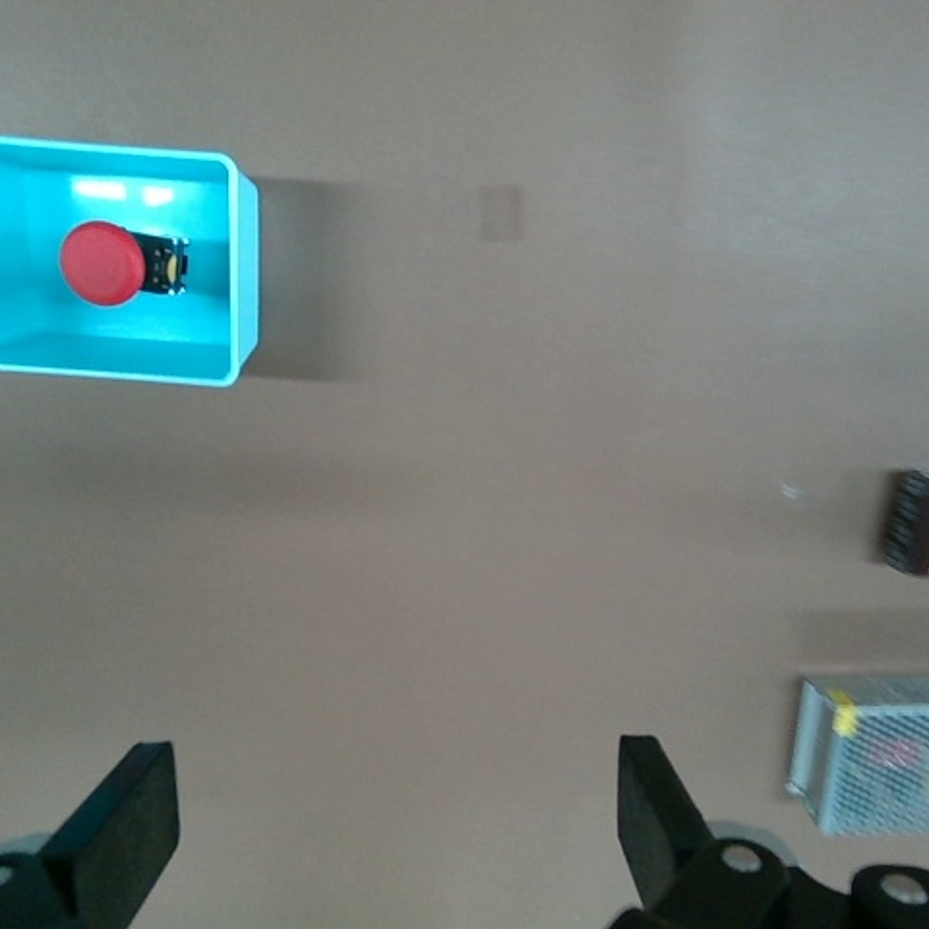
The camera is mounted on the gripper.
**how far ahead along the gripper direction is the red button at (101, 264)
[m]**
0.195 m ahead.

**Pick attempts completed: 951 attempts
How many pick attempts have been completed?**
A total of 951 pick attempts have been completed.

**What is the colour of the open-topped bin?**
Bright blue

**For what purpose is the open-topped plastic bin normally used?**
Holding or storing items

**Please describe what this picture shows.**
The picture shows a plain greyish-brown surface with a blue bin holding a red push button at the left, a perforated metal box and a dark object at the right edge, and black gripper fingers along the bottom.

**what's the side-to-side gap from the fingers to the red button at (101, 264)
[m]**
My estimate is 0.152 m left.

